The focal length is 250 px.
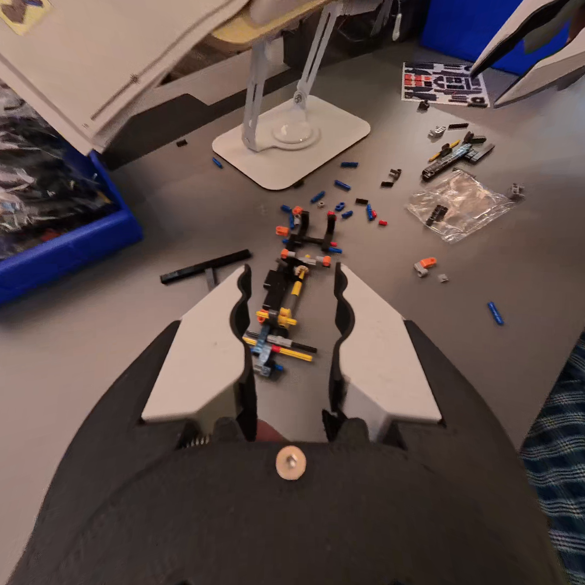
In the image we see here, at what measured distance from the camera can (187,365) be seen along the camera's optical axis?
0.074 metres

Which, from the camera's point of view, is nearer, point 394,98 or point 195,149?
point 195,149

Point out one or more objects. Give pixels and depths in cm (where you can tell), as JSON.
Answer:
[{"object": "sticker sheet", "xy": [443, 83], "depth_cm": 46.9}, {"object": "instruction booklet", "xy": [104, 47], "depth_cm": 17.1}, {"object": "clear plastic bag", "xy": [459, 204]}, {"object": "white stand", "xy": [291, 139], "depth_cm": 38.1}]

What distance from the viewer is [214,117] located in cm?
43.6

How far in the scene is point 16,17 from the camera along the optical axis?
0.156 meters

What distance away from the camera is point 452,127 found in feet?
1.318

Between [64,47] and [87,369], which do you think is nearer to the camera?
[64,47]

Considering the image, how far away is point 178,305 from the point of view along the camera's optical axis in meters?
0.264

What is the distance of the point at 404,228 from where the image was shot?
306 mm

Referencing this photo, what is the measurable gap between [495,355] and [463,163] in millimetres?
287

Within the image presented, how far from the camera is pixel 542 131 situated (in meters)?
0.390

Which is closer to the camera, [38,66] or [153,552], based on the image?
[153,552]

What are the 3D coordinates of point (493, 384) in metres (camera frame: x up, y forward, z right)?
(-0.083, 0.219, 0.180)

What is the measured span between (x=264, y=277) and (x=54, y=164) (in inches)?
8.86

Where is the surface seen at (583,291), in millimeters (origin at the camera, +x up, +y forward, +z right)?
(1, 260, 308)

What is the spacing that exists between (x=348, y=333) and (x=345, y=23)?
0.662 metres

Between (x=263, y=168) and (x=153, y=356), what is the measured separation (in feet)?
1.146

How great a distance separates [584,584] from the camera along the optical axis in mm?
161
